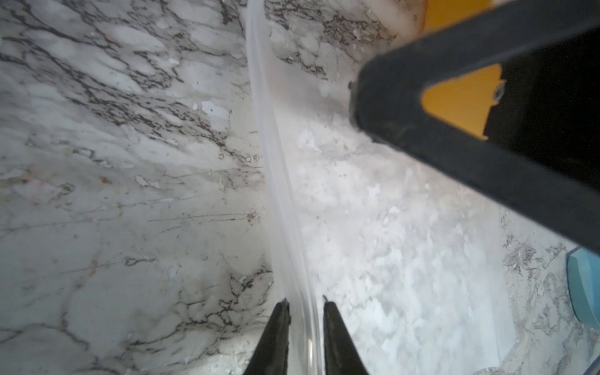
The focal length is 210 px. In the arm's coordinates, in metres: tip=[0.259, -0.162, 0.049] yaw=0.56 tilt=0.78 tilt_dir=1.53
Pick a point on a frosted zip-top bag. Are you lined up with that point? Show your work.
Frosted zip-top bag: pixel (357, 227)
Spot straight below the gripper: (273, 289)
Error right in the picture ≈ 0.066 m
Error up in the picture ≈ 0.033 m
Picture right, in the arm's axes = (cos(yaw), sin(yaw)) = (cos(0.56), sin(0.56)) = (0.847, 0.531)
Picture up, in the arm's axes = (-sin(yaw), cos(yaw)) = (-0.531, 0.847)
Move = error right × picture right + error up × picture up = 0.066 × (0.847, 0.531) + 0.033 × (-0.531, 0.847) = (0.038, 0.063) m
New position = tip + move = (0.259, -0.162) + (0.038, 0.063) = (0.297, -0.099) m
Distance to move = √(0.038² + 0.063²) = 0.074 m
Lined up (within 0.02 m)? 0.074 ≥ 0.02, so no
